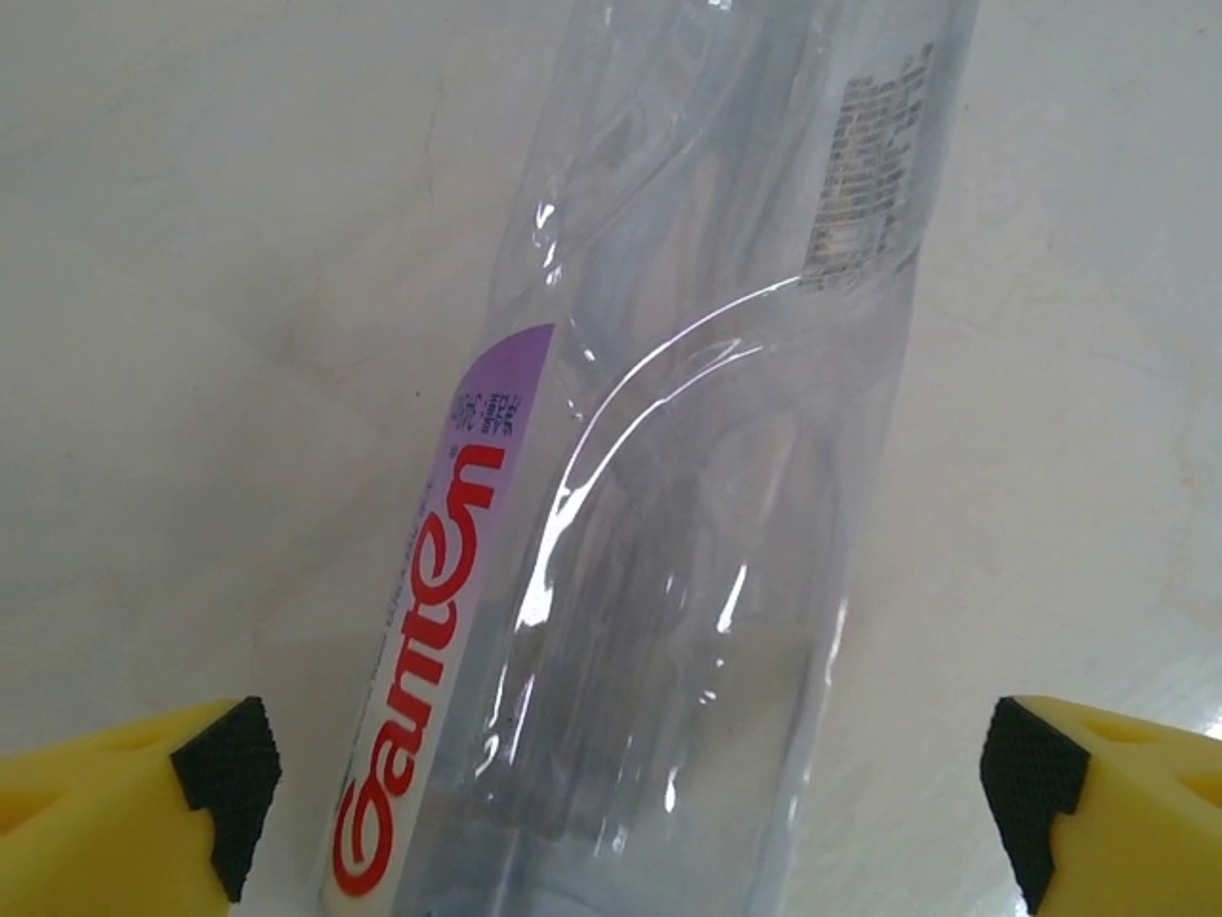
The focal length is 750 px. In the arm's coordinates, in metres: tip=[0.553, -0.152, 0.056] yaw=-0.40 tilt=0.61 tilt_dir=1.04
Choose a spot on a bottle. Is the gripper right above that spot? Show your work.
Bottle: at (604, 673)
Where the gripper would land: (607, 697)
Offset right in the picture ≈ -0.001 m
Offset up in the picture ≈ 0.004 m
Picture right, in the arm's axes = (cos(yaw), sin(yaw)) = (cos(-0.40), sin(-0.40)) = (0.921, -0.389)
Picture up, in the arm's axes = (-sin(yaw), cos(yaw)) = (0.389, 0.921)
Move = offset right · picture right + offset up · picture up = -0.001 · (0.921, -0.389) + 0.004 · (0.389, 0.921) = (0.001, 0.004) m
Goal = tip + move = (0.553, -0.152) + (0.001, 0.004) = (0.554, -0.148) m
Distance to move = √(0.001² + 0.004²) = 0.004 m
Lined up (within 0.02 m)? 0.004 < 0.02, so yes
